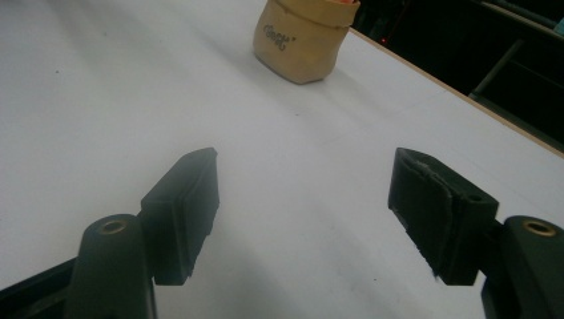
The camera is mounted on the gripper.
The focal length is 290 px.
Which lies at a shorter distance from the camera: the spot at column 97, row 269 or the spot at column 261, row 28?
spot at column 97, row 269

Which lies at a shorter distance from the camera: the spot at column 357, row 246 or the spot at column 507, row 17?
spot at column 357, row 246

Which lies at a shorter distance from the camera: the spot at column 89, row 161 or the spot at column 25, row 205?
spot at column 25, row 205

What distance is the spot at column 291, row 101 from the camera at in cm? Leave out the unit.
24.8

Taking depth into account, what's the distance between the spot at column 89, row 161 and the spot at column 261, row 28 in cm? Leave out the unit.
19.3

